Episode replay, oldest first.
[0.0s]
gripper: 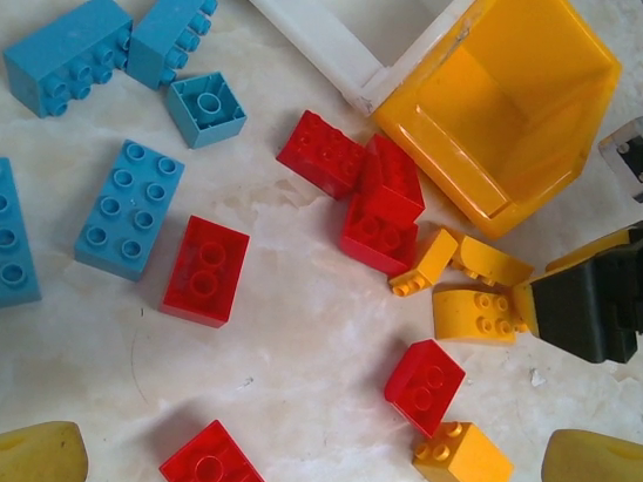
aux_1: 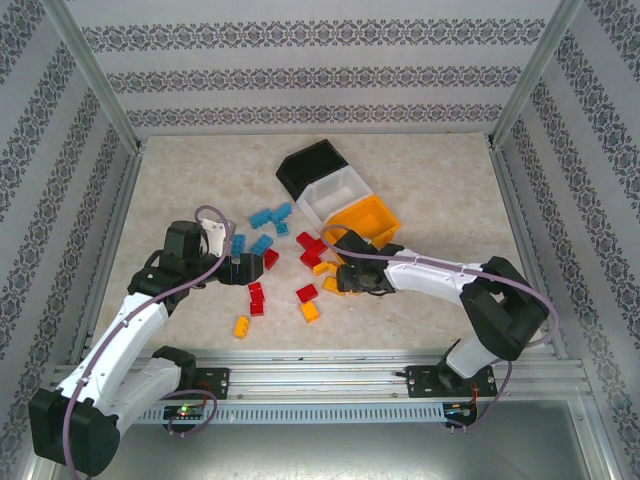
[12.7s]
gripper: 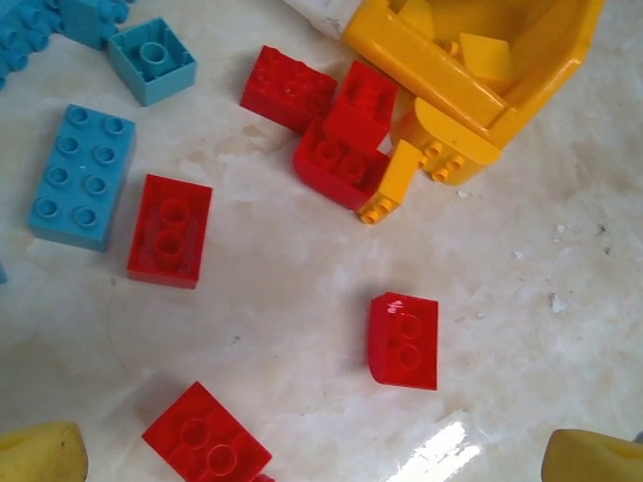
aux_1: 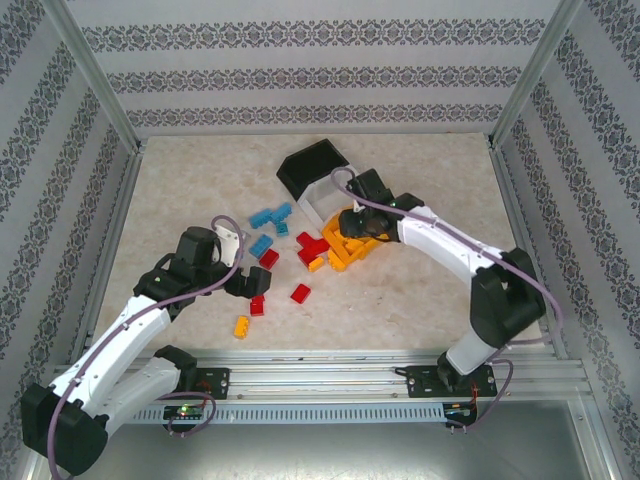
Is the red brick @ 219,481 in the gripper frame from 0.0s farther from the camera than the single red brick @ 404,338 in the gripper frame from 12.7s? Nope.
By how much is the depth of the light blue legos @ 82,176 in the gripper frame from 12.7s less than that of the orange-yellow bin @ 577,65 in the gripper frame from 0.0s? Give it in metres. 0.151 m.
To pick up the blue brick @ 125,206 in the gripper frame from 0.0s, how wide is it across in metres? 0.030 m.
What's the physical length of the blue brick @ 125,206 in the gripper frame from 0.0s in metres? 0.066 m.
